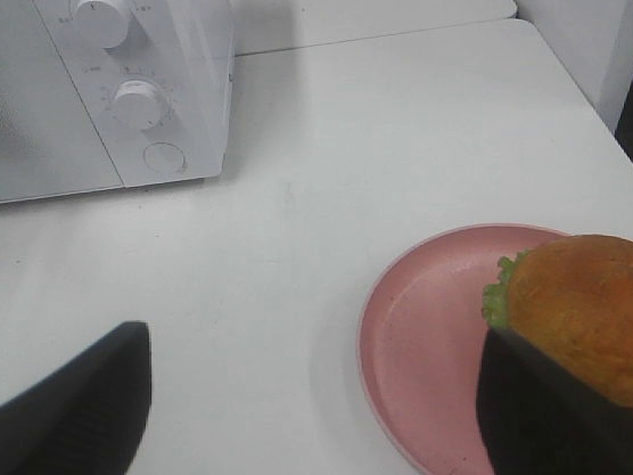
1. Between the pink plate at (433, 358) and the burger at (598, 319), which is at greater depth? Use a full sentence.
Between the pink plate at (433, 358) and the burger at (598, 319), the object deeper in the scene is the pink plate.
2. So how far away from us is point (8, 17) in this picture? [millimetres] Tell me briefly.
The depth of point (8, 17) is 398 mm.
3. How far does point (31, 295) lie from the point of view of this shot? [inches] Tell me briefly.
Measured from the camera, point (31, 295) is 19 in away.
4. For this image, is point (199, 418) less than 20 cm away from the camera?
no
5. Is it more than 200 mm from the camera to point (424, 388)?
yes
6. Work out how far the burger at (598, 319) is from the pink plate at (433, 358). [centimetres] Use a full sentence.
In the real scene, the burger at (598, 319) and the pink plate at (433, 358) are separated by 13 cm, point to point.
